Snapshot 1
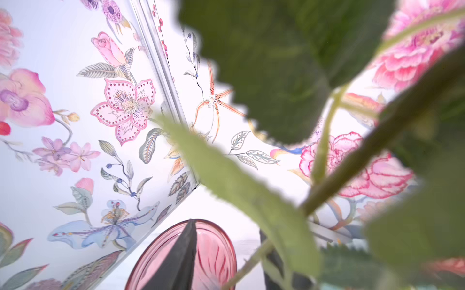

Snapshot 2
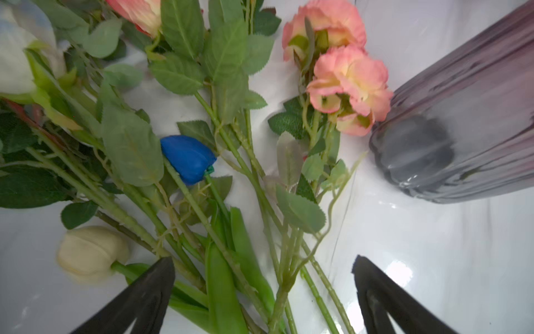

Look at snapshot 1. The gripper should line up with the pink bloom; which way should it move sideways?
left
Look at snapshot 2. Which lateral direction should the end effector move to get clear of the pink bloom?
right
